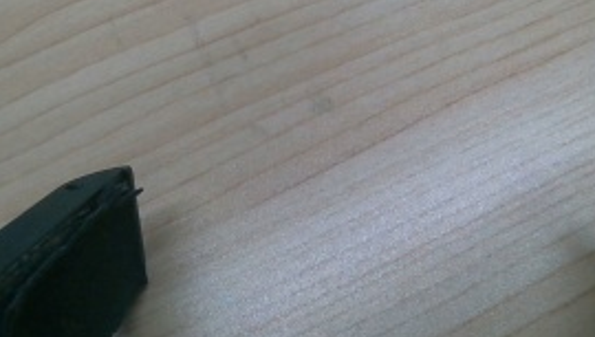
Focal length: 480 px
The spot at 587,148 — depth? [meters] 0.105
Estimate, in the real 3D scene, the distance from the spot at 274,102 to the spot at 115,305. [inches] 2.3
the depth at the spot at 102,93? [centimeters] 11.9
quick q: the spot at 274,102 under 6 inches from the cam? Yes.
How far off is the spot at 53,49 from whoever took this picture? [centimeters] 12.6
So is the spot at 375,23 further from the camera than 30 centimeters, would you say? No.
